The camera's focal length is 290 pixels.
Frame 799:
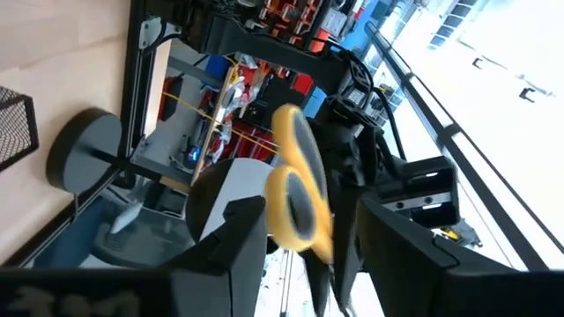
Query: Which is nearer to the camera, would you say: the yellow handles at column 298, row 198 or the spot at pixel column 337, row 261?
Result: The yellow handles at column 298, row 198
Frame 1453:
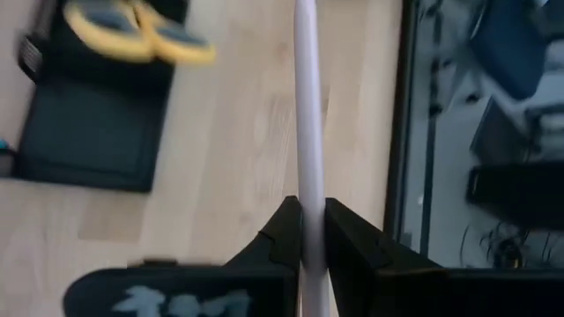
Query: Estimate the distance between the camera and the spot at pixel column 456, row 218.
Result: 1.71 meters
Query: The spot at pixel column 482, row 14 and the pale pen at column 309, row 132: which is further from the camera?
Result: The spot at pixel column 482, row 14
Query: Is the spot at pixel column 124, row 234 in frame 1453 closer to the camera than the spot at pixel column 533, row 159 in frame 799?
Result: Yes
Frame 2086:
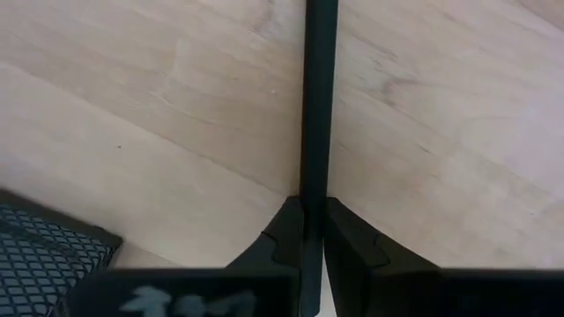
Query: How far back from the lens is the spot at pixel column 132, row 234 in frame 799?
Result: 1.88 meters
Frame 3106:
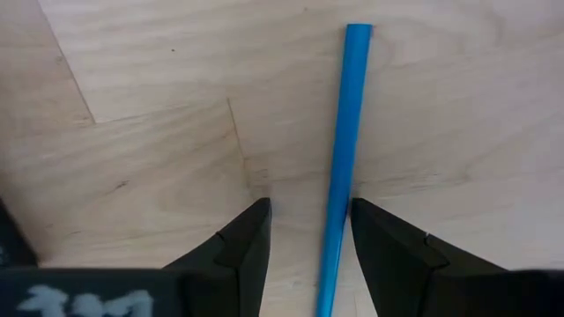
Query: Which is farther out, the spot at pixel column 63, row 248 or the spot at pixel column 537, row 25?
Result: The spot at pixel column 63, row 248
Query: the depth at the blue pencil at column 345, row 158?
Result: 0.10 meters
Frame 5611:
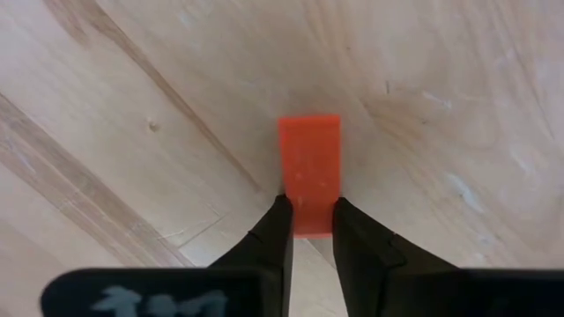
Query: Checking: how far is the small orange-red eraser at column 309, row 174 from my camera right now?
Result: 0.09 meters
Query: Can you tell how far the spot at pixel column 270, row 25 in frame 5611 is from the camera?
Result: 0.08 meters
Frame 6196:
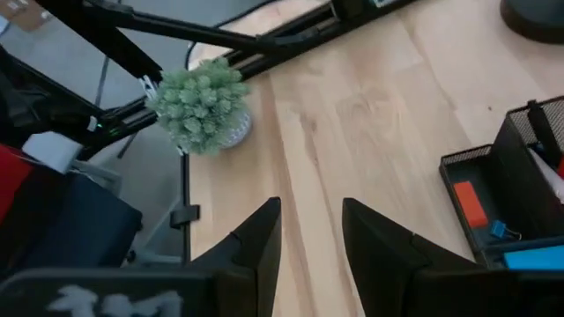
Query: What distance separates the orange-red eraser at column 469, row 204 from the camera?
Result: 0.31 meters
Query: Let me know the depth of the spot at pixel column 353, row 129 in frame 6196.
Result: 0.41 meters
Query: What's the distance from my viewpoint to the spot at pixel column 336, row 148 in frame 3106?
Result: 0.10 meters
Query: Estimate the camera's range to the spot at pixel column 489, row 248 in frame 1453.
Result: 1.83 meters
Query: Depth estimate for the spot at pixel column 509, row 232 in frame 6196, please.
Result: 0.29 meters
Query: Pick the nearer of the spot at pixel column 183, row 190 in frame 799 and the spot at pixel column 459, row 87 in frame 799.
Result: The spot at pixel column 183, row 190 in frame 799
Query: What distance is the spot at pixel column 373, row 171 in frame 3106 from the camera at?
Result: 0.10 meters
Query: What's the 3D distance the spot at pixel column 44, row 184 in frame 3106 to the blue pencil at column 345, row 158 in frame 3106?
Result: 0.11 meters
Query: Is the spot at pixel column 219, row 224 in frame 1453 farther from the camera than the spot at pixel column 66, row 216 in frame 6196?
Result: No
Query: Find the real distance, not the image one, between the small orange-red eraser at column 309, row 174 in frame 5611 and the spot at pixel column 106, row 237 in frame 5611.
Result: 0.08 meters
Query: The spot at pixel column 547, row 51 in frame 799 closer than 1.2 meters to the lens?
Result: No
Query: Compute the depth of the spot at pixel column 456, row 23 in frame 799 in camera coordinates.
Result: 3.57 meters
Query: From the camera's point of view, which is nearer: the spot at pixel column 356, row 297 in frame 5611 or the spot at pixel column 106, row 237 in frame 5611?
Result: The spot at pixel column 356, row 297 in frame 5611
